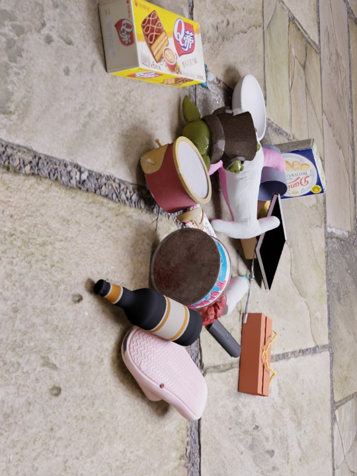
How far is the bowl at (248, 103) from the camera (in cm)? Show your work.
Opposite edges: (245, 75), (259, 141)
Real span across the line of sight ≈ 15.4 cm
Span in the image = √((259 − 245)² + (141 − 75)²) = 67 px
Focal length ≈ 610 px
Distance = focal length × real span ÷ span in the image = 610 × 15.4 ÷ 67 = 140.2 cm
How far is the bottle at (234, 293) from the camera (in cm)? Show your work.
Opposite edges: (241, 275), (223, 317)
Real span across the line of sight ≈ 9.4 cm
Span in the image = √((241 − 223)² + (317 − 275)²) = 46 px
Distance = focal length × real span ÷ span in the image = 610 × 9.4 ÷ 46 = 124.7 cm
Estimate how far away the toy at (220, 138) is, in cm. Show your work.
Opposite edges: (181, 133), (256, 132)
Real span across the line of sight ≈ 14.1 cm
Span in the image = √((256 − 181)² + (133 − 132)²) = 75 px
Distance = focal length × real span ÷ span in the image = 610 × 14.1 ÷ 75 = 114.7 cm
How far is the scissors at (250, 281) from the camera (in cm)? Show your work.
Opposite edges: (254, 249), (244, 323)
Real span across the line of sight ≈ 16.4 cm
Span in the image = √((254 − 244)² + (323 − 249)²) = 75 px
Distance = focal length × real span ÷ span in the image = 610 × 16.4 ÷ 75 = 133.4 cm
